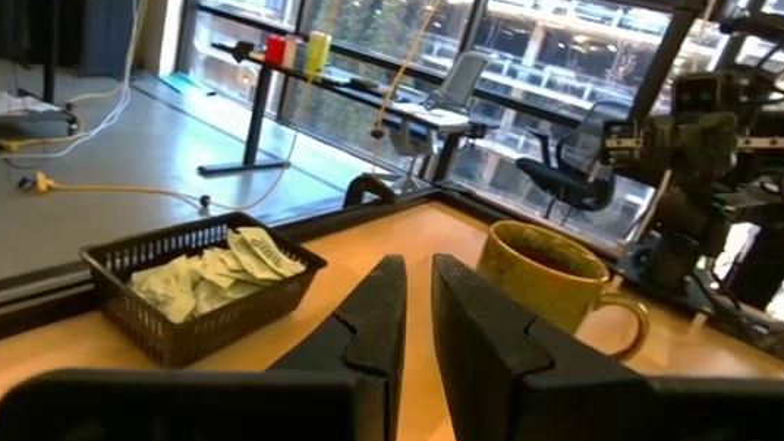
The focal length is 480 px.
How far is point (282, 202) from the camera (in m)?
2.87
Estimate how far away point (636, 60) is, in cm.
306.6
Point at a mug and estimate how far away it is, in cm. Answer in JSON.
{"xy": [550, 273], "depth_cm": 36.2}
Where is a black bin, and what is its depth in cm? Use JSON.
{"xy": [175, 343], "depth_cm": 29.7}
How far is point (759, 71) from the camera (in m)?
0.54
